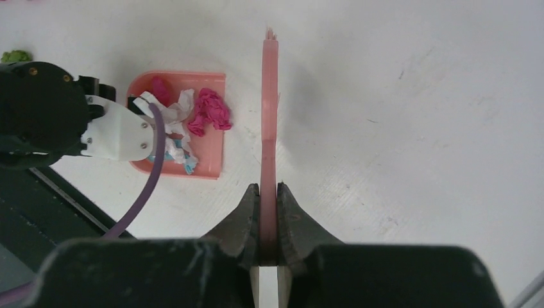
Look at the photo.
From the camera's viewpoint, is the surface at (25, 131) closer in than the surface at (15, 247)?
A. No B. Yes
=> B.
I'm checking: the surface at (140, 33) further than 20 centimeters from the camera?
A. Yes B. No
=> A.
Between the surface at (25, 131) and the surface at (419, 242), how far is it?
A. 41.9 centimeters B. 28.0 centimeters
=> A.
Looking at this photo, what's the depth of the surface at (149, 226)?
A. 41.2 centimeters B. 74.8 centimeters
=> A.
From the camera, how far is the surface at (131, 25)?
A. 4.2 centimeters B. 39.3 centimeters C. 8.8 centimeters D. 18.6 centimeters
=> B.
